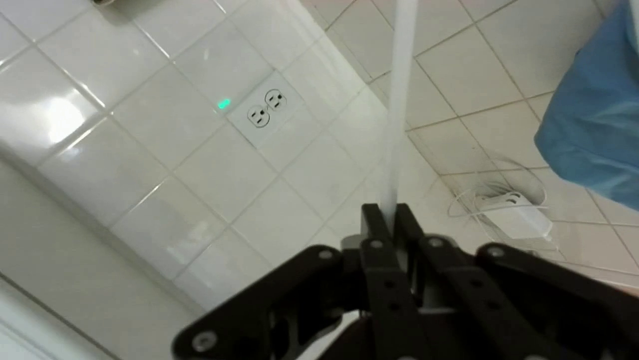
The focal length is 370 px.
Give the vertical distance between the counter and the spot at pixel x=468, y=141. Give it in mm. About 0 mm.
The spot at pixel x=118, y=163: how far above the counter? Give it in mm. About 373 mm.
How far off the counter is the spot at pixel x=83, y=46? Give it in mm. About 294 mm.
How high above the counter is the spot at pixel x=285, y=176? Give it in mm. About 218 mm.
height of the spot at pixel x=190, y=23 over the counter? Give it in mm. About 164 mm.
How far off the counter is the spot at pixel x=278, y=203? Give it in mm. About 257 mm.
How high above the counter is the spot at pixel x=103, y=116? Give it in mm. About 341 mm.
